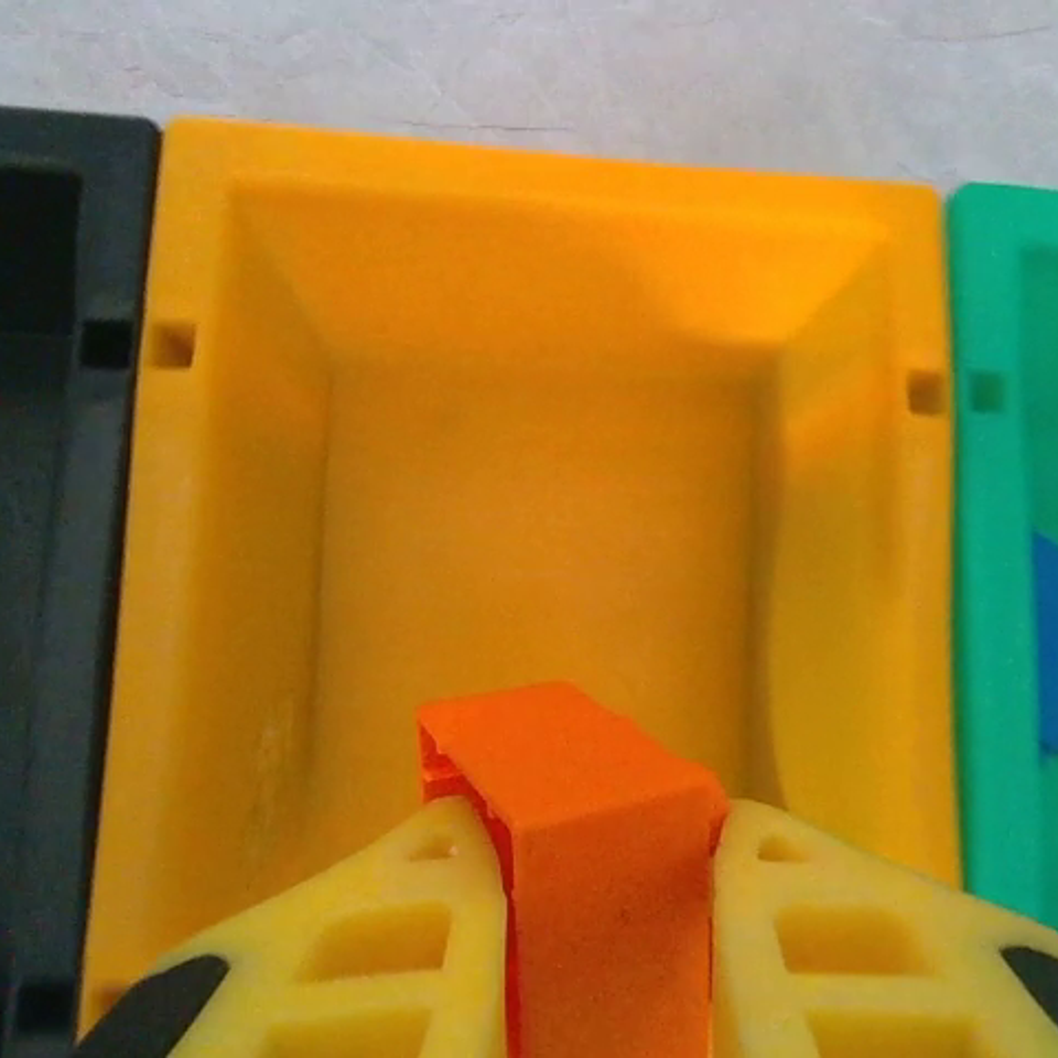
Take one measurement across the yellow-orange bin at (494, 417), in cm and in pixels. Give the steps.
Physical size ≈ 11.8 cm
Edge pixels: (123, 569), (946, 645)
Apparent size = sqrt((946 - 123)^2 + (645 - 569)^2) = 827 px
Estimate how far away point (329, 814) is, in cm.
18.6
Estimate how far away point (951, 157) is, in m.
0.225
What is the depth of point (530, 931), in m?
0.066
